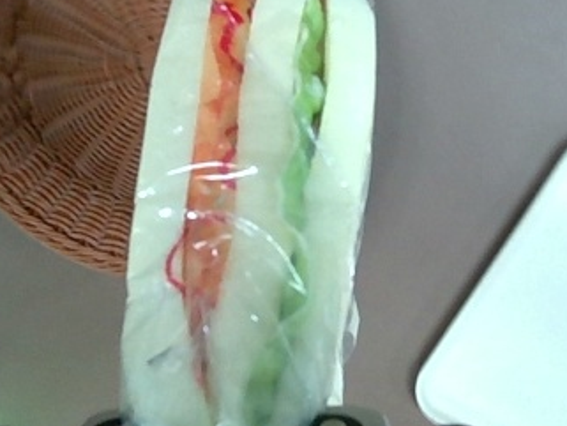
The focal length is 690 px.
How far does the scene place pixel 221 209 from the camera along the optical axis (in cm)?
13.0

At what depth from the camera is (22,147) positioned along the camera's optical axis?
49.9cm

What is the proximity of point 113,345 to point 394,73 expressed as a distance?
313 mm

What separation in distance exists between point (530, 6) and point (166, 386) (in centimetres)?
41.7

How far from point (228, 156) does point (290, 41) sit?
0.101 feet

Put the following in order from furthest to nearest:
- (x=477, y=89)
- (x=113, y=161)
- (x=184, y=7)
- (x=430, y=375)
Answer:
(x=430, y=375) > (x=113, y=161) > (x=477, y=89) > (x=184, y=7)

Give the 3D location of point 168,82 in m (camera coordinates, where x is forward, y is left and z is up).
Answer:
(0.142, 0.024, 0.027)

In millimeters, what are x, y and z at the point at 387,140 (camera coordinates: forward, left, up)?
(496, -76, 53)

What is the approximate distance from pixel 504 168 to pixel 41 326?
1.271 ft

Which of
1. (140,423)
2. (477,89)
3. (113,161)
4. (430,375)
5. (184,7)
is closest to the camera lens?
(140,423)

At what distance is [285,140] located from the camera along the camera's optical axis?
135 mm

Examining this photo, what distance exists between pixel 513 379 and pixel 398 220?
162 millimetres

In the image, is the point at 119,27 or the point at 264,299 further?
the point at 119,27

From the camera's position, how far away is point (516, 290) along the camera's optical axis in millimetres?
520

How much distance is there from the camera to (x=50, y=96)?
0.498 m

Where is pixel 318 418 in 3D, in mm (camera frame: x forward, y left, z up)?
(124, -6, -36)

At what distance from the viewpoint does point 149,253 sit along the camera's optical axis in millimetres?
130

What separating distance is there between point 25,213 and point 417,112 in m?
0.282

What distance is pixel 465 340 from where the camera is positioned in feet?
1.768

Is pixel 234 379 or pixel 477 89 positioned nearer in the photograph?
pixel 234 379

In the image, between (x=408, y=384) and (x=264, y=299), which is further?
(x=408, y=384)

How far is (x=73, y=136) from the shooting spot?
50.4cm

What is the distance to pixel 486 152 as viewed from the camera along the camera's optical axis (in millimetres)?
490
